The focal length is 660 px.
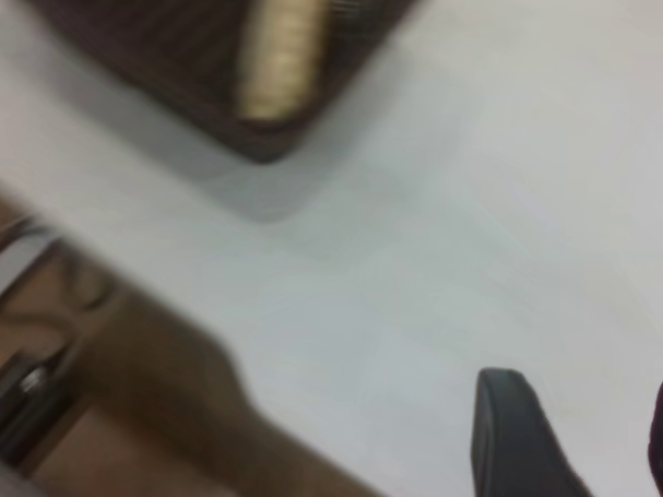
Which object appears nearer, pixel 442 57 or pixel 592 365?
pixel 592 365

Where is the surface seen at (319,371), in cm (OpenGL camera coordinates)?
(-0.8, -8.0, -42.7)

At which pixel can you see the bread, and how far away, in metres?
[282, 45], 0.448 metres

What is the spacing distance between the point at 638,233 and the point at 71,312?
1138 mm

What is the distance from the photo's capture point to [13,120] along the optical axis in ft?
1.61

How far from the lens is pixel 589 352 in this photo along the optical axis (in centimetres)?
44.8

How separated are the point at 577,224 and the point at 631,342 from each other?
0.09 meters

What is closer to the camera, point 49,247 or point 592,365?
point 592,365

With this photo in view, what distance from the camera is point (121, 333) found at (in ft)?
4.34

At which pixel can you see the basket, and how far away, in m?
(190, 60), 0.512 m

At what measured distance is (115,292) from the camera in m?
1.36

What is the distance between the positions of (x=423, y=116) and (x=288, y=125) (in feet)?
0.53

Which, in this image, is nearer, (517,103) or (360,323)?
(360,323)

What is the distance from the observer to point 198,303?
1.444ft

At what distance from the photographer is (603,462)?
0.42m

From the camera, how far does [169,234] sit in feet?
1.51

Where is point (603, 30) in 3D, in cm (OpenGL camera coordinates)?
(23.0, 18.5, -57.0)

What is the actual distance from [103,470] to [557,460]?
127.3 cm

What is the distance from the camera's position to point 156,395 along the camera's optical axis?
127.7 cm
